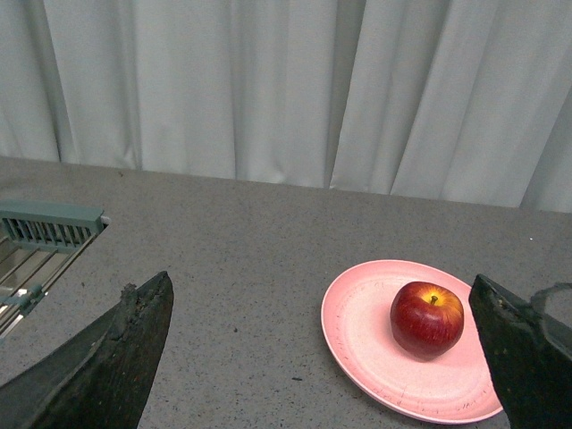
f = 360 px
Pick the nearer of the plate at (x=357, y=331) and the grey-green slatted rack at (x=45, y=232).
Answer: The plate.
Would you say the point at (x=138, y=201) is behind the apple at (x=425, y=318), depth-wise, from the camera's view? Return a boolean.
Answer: True
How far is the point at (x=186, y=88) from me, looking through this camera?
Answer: 667 mm.
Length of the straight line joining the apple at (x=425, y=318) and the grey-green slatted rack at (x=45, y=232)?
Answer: 645 mm.
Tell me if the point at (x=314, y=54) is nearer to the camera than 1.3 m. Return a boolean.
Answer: True
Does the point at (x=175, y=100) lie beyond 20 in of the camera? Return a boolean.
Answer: True
